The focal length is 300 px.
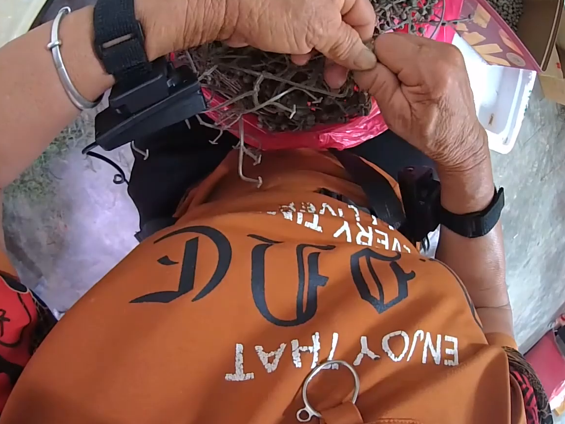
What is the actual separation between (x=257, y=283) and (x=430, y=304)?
10.3cm

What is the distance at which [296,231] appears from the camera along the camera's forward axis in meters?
0.19

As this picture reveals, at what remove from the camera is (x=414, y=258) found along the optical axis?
0.19m

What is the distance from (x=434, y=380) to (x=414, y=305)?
48 millimetres

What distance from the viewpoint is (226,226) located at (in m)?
0.17

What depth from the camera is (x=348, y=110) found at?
0.25m

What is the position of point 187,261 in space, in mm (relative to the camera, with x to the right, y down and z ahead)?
(-47, 24, 143)

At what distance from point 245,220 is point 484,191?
184 millimetres

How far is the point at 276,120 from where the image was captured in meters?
0.27

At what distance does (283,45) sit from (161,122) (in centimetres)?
8.3

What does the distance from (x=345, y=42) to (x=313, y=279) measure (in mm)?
141

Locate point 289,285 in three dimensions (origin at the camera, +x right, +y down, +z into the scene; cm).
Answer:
(0.4, 3.8, 15.5)

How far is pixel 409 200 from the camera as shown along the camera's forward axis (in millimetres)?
262

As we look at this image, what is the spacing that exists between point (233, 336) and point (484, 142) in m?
0.22

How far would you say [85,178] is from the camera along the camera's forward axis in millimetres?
836

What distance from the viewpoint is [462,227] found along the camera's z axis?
0.22 meters

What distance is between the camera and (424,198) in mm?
242

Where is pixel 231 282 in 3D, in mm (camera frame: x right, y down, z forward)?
(-25, 34, 141)
